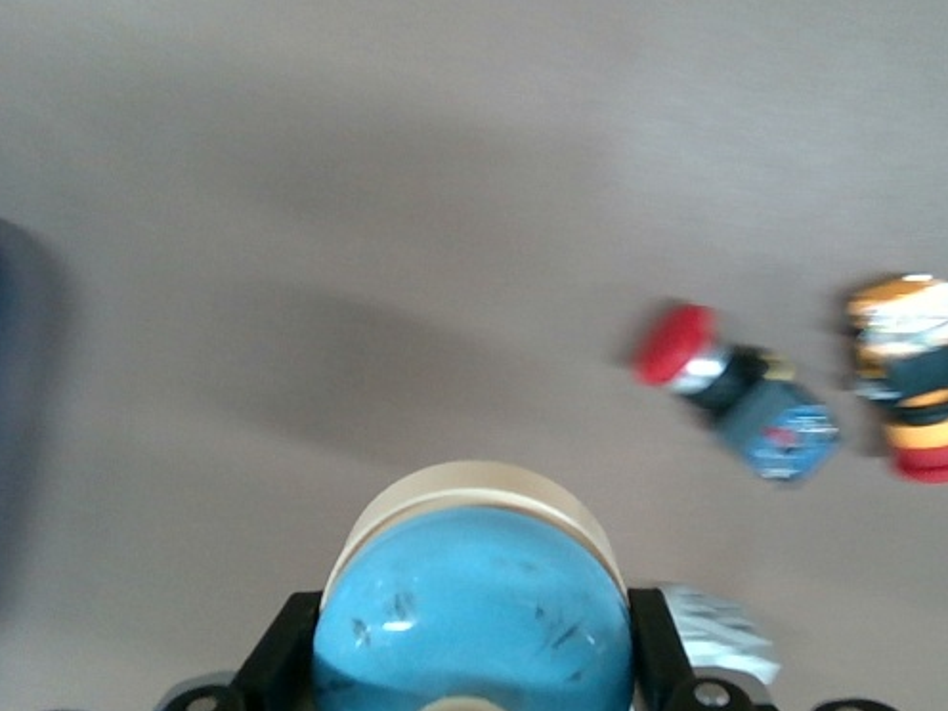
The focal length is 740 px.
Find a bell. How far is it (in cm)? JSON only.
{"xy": [471, 646], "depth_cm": 11.5}
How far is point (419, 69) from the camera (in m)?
0.284
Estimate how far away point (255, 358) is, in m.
0.318
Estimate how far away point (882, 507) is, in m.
0.325
